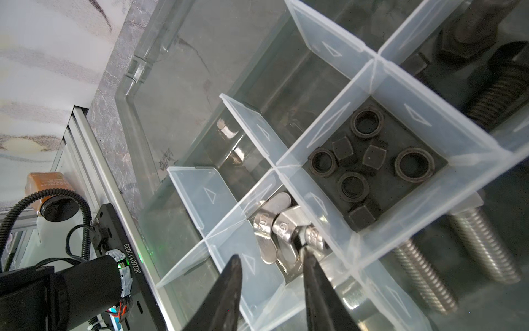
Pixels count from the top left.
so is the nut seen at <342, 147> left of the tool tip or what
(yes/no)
no
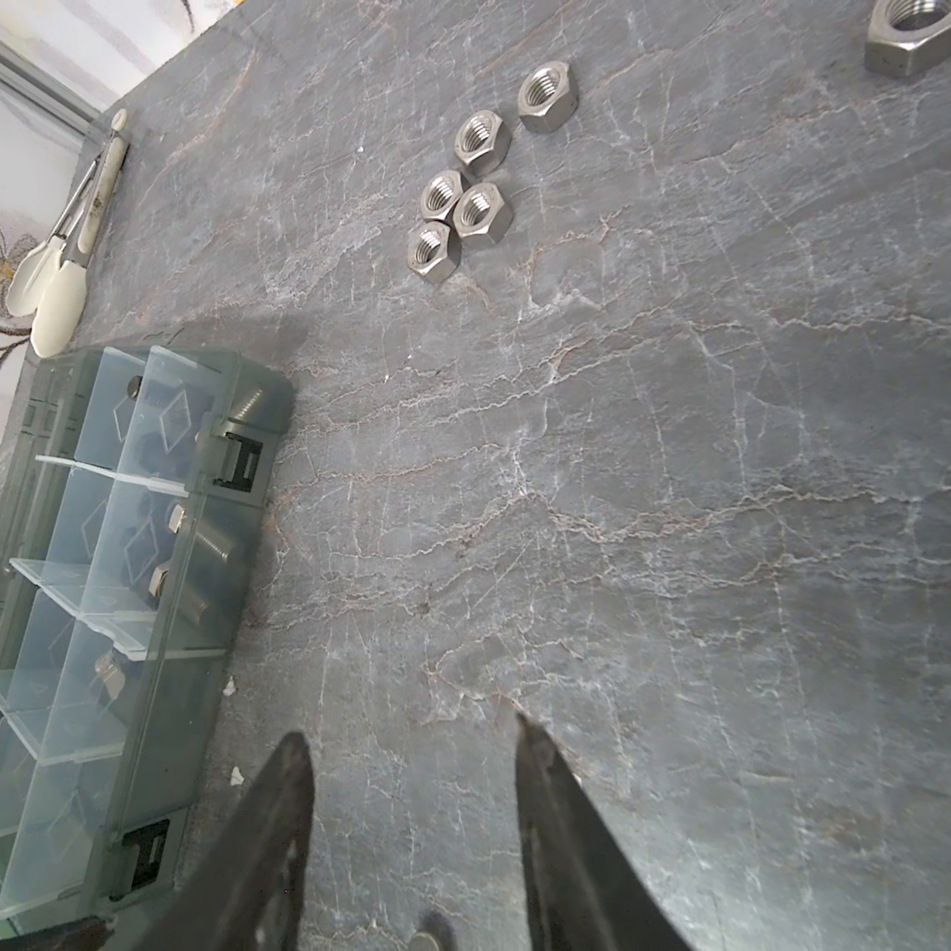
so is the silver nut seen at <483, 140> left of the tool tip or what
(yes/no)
no
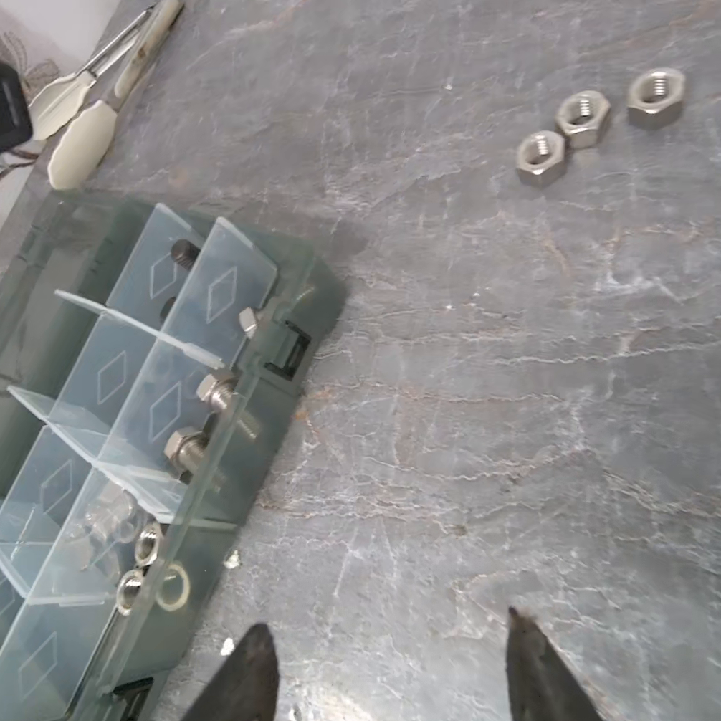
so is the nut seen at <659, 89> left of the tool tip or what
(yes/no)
no
